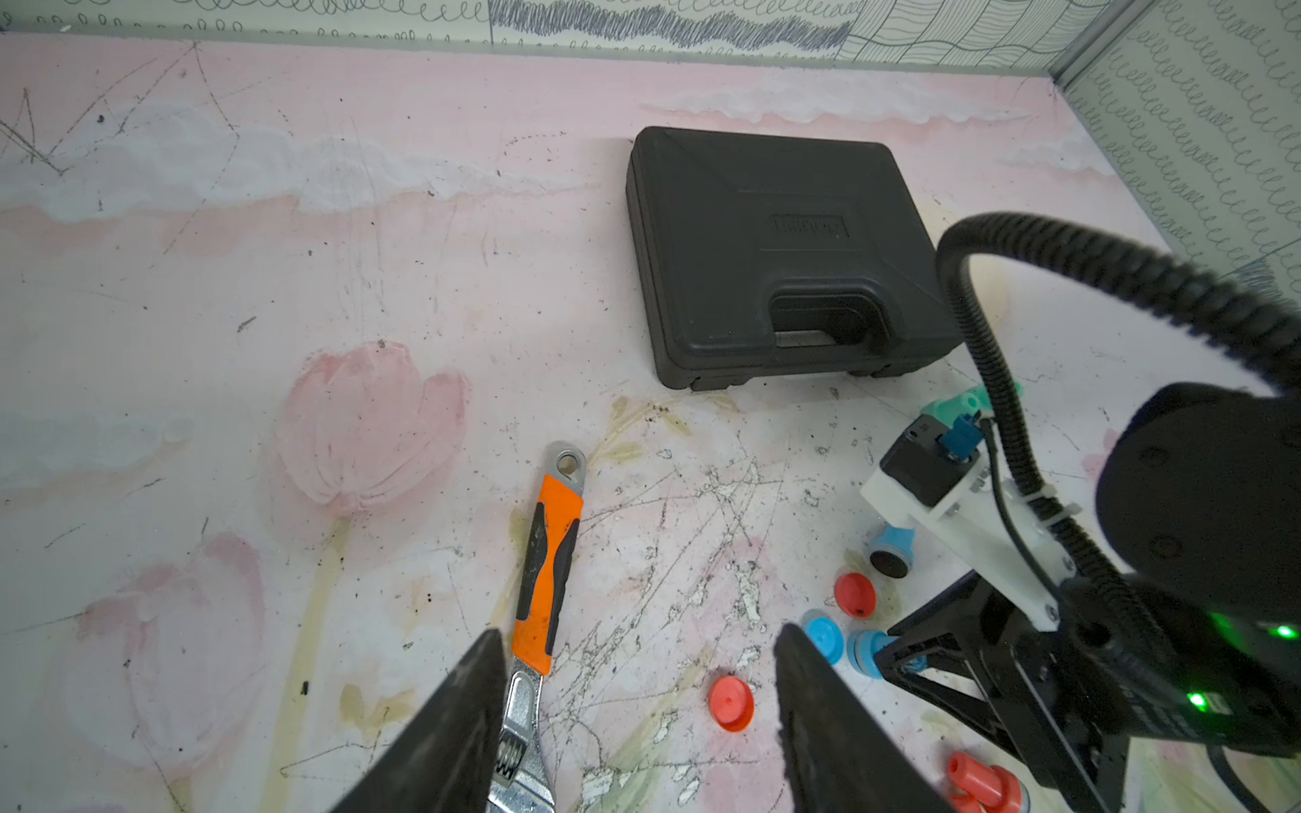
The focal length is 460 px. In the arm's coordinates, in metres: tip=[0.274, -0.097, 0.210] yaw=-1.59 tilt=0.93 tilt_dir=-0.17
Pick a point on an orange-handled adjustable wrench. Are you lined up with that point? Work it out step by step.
Orange-handled adjustable wrench: pixel (546, 570)
Where the gripper would land if it went straight down: (578, 639)
Gap right in the image: about -0.022 m
Gap up in the image: about 0.034 m
Image right, in the arm's axes = (cos(yaw), sin(yaw)) = (cos(-1.59), sin(-1.59)) = (-0.019, -1.000)
Image up, in the arm's axes = (-sin(yaw), cos(yaw)) = (1.000, -0.019)
Move = gap right * image right + gap up * image up = -0.022 * (-0.019, -1.000) + 0.034 * (1.000, -0.019) = (0.034, 0.021) m
New position = tip + move = (0.274, -0.097) + (0.034, 0.021) = (0.308, -0.076) m
Length of the move = sqrt(0.034^2 + 0.021^2) = 0.040 m
Lined up (within 0.02 m)? 0.040 >= 0.02, so no
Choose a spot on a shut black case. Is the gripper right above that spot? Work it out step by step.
Shut black case: pixel (781, 253)
Where the gripper would land if it went straight down: (578, 639)
Gap right in the image: about 0.124 m
Gap up in the image: about 0.228 m
Image right, in the arm's axes = (cos(yaw), sin(yaw)) = (cos(-1.59), sin(-1.59)) = (-0.019, -1.000)
Image up, in the arm's axes = (-sin(yaw), cos(yaw)) = (1.000, -0.019)
Move = gap right * image right + gap up * image up = 0.124 * (-0.019, -1.000) + 0.228 * (1.000, -0.019) = (0.226, -0.128) m
New position = tip + move = (0.274, -0.097) + (0.226, -0.128) = (0.500, -0.225) m
Length of the move = sqrt(0.226^2 + (-0.128)^2) = 0.260 m
Lined up (within 0.02 m)? 0.260 >= 0.02, so no
